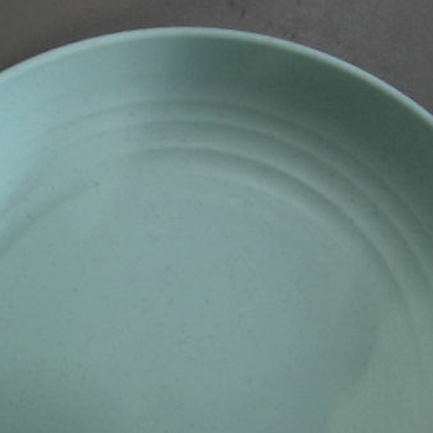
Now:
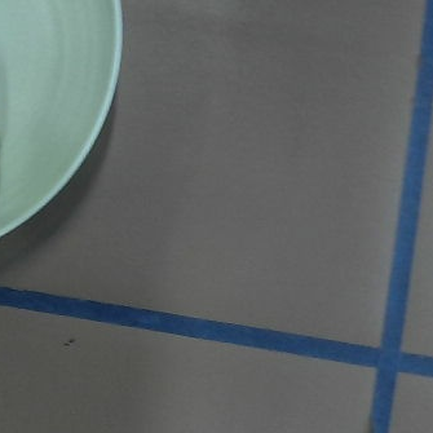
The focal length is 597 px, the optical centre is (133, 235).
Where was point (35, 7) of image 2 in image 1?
[399, 411]
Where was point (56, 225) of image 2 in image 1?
out of view
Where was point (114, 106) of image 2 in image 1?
out of view
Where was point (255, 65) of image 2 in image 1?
out of view
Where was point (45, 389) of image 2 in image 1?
out of view
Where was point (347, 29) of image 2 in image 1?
out of view
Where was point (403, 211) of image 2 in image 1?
out of view
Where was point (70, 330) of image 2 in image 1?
out of view
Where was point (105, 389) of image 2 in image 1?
out of view
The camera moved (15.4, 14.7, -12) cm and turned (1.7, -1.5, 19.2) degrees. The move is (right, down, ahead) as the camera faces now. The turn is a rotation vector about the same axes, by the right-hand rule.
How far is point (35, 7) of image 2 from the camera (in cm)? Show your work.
Same point in image 1: (399, 411)
Lens distortion: small
Without the rotation = (399, 411) rotated by (-1.7, 1.5, -19.2) degrees = (467, 330)
Parallax in x = 467 - 35 = 432 px
Pixels from centre = 467 - 133 = 334 px
Depth = (focal length * move right - pixels from centre * move ahead) / parallax = (597 * 15.4 - 334 * (-12)) / 432 = (9193.8 - (-4008)) / 432 = 13201.8 / 432 = 30.6 cm
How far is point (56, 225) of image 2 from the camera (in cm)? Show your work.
Same point in image 1: out of view, so can't triangulate
Depth by eye ~ 31.1 cm
